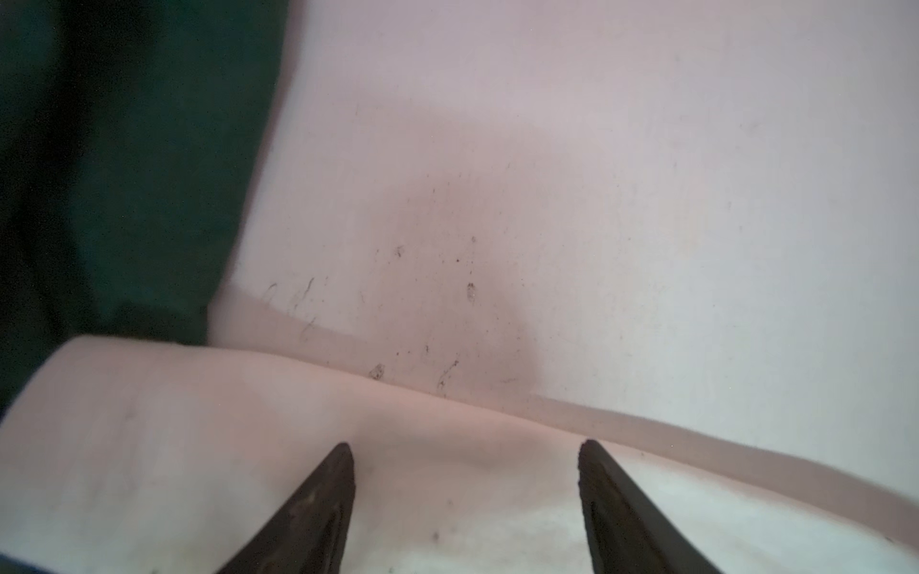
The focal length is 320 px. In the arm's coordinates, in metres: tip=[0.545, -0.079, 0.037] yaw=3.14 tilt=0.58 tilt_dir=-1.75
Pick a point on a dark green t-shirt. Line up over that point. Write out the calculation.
Dark green t-shirt: pixel (124, 173)
Going straight down, the gripper lands at: (452, 441)
Error right in the picture: about -0.094 m
Error up in the picture: about 0.080 m
Picture right, in the arm's axes = (cos(yaw), sin(yaw)) = (cos(3.14), sin(3.14)) = (-1.000, 0.002)
Picture up, in the arm's axes = (-sin(yaw), cos(yaw)) = (-0.002, -1.000)
Move = error right * picture right + error up * picture up = -0.094 * (-1.000, 0.002) + 0.080 * (-0.002, -1.000) = (0.094, -0.080) m
Target = tip + move = (0.545, -0.079) + (0.094, -0.080) = (0.639, -0.159) m
Length of the move = sqrt(0.094^2 + (-0.080)^2) = 0.123 m
Lined up already (within 0.02 m)? 0.123 >= 0.02, so no
